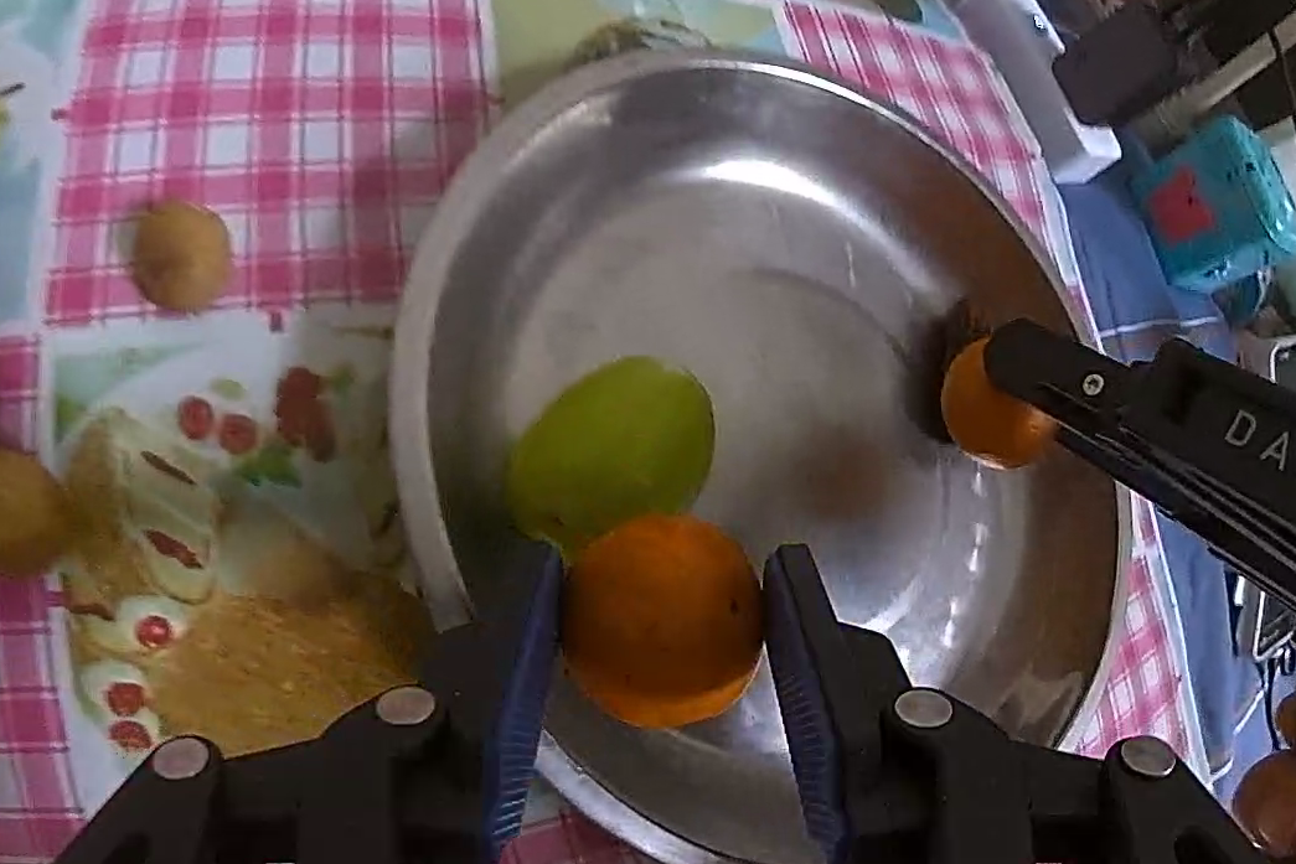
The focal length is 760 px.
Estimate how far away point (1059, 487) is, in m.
0.235
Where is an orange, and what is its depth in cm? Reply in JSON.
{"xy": [665, 605], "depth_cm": 10.6}
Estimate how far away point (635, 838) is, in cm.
12.4
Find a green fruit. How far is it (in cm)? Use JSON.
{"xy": [624, 443], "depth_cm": 15.3}
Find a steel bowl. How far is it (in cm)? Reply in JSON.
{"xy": [734, 220], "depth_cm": 23.0}
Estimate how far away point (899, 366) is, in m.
0.241
